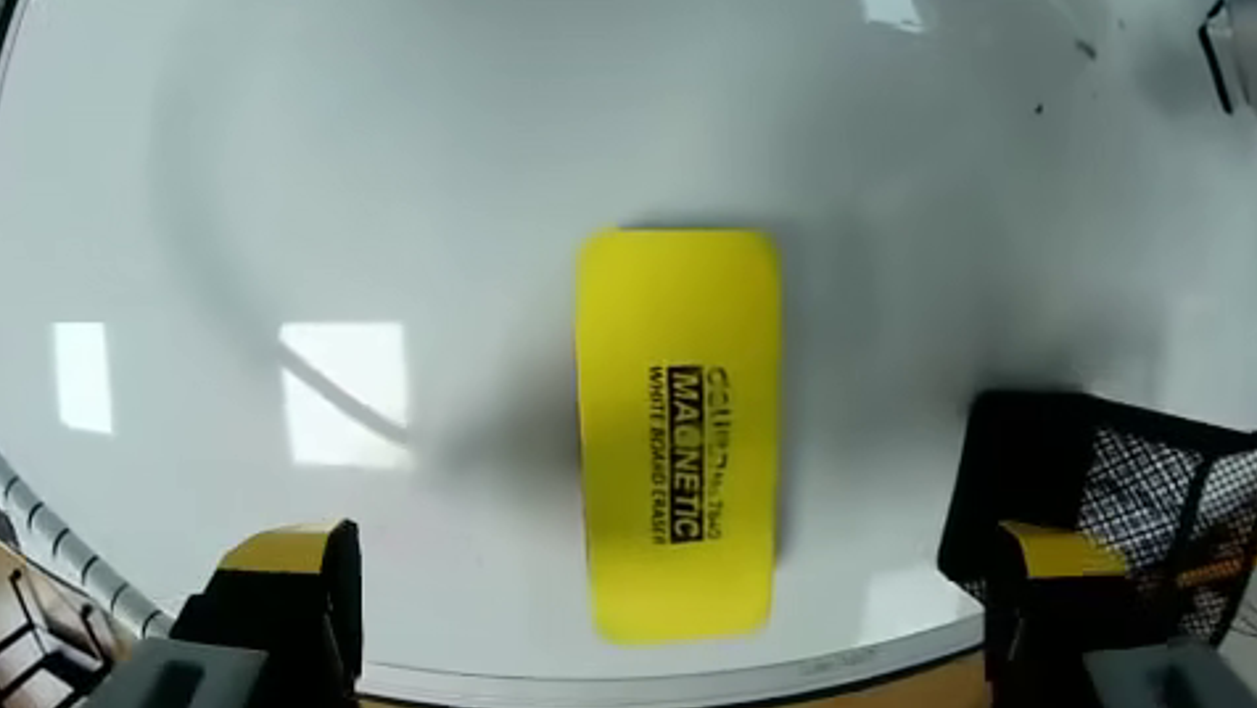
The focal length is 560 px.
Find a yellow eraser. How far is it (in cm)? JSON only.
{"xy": [679, 307], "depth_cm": 13.0}
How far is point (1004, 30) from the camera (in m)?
0.173
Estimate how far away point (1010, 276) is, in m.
0.173
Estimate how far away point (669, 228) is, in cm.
15.6
